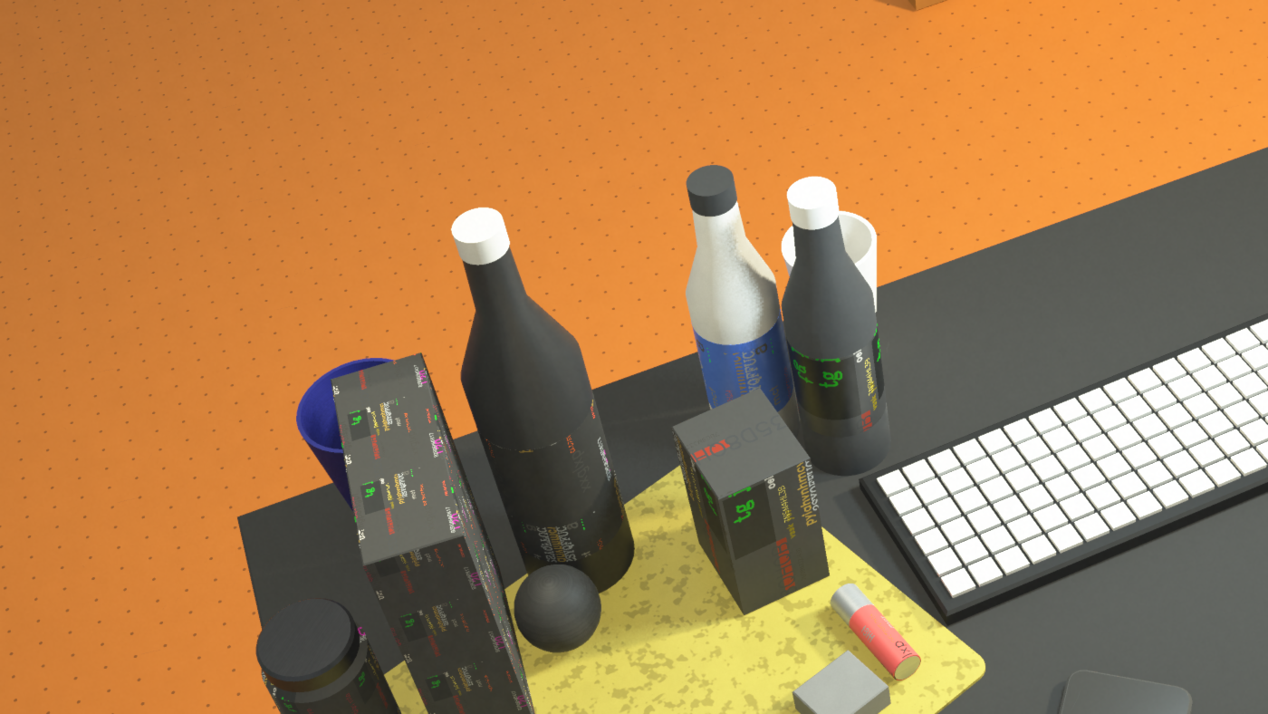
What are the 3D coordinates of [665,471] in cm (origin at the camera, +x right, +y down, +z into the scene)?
(2.2, 8.1, 133.3)

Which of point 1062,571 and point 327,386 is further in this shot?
point 327,386

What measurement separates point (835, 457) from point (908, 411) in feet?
0.253

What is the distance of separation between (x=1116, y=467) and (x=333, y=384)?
51.2 centimetres

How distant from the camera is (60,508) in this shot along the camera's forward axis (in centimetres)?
229.0

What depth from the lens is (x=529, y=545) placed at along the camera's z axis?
4.050ft

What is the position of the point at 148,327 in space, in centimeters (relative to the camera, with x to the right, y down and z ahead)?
(-64.3, -3.9, 250.0)

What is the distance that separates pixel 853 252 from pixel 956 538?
23.2cm

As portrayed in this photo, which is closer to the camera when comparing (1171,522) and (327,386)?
(1171,522)

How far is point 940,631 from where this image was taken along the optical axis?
1.193m

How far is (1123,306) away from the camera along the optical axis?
136.7cm

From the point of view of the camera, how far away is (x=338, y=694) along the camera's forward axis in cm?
111.5

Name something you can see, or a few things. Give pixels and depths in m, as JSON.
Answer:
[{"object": "bottle", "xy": [734, 303], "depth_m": 1.220}, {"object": "jar", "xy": [321, 662], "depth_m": 1.105}]

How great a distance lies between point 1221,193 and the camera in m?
1.432

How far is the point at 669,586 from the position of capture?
4.121 ft

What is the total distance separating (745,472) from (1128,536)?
0.256 meters

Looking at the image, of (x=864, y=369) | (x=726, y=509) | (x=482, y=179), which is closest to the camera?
(x=726, y=509)

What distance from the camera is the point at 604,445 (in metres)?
1.206
